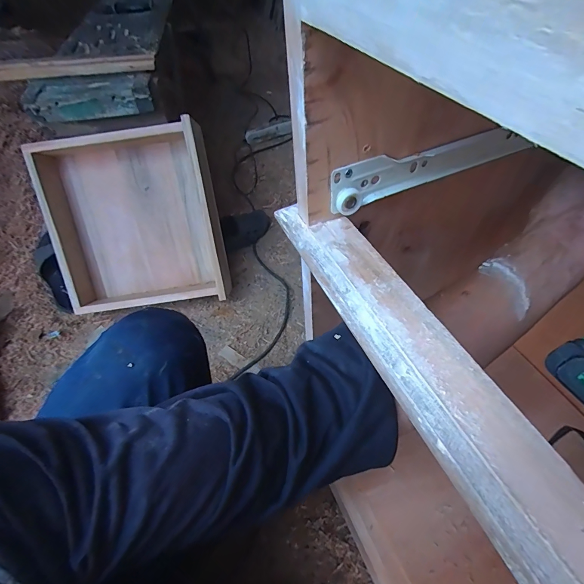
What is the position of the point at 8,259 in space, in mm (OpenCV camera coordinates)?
(-880, -102, 1040)

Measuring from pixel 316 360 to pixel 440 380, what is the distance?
99mm

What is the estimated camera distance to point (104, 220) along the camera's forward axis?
0.844 m

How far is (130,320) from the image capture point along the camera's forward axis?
374 mm

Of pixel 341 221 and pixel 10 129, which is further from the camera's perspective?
pixel 10 129

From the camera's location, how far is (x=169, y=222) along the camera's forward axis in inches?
34.14

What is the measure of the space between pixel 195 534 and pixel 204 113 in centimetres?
175.8

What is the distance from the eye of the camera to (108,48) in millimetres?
858

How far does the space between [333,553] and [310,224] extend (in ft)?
1.903

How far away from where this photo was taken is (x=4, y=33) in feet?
4.379

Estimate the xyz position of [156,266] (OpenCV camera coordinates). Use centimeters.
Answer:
(-36.6, -6.8, 90.6)

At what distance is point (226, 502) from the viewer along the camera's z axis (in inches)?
7.35

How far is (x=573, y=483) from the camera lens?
0.134m

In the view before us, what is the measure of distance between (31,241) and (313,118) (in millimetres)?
1189

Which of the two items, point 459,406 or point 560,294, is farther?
point 560,294

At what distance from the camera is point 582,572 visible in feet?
0.384

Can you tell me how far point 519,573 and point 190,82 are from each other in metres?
1.724

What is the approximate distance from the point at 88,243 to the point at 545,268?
3.050 feet

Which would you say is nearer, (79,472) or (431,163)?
(79,472)

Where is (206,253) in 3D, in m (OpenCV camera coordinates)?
(-0.222, -0.101, 0.869)

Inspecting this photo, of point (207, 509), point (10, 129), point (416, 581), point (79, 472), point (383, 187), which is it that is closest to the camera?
point (79, 472)

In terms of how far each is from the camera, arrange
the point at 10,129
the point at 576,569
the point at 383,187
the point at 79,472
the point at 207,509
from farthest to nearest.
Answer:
the point at 10,129
the point at 383,187
the point at 207,509
the point at 79,472
the point at 576,569

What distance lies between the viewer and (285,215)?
24.8 centimetres
